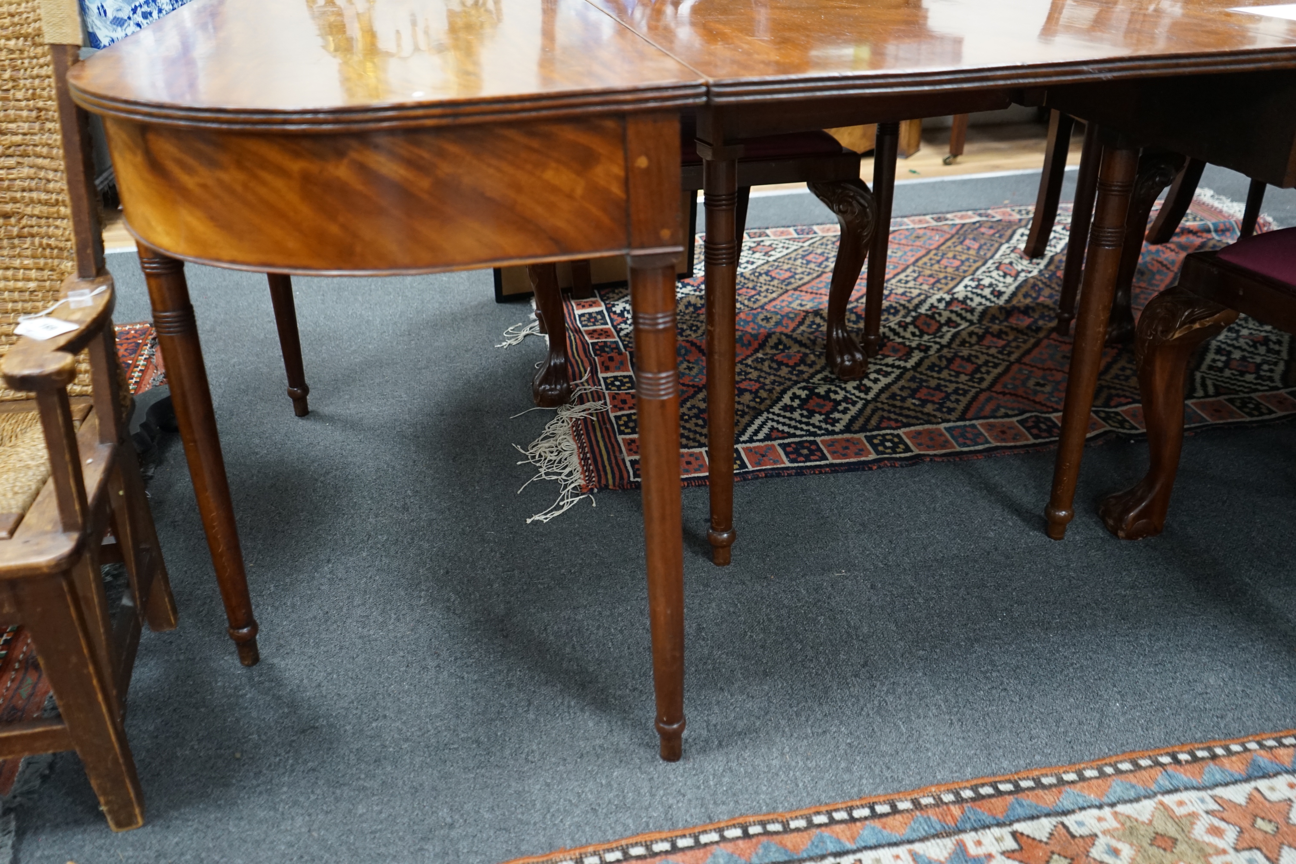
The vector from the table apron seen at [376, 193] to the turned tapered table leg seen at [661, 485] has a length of 0.5 m.
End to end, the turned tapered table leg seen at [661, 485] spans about 0.6 m.
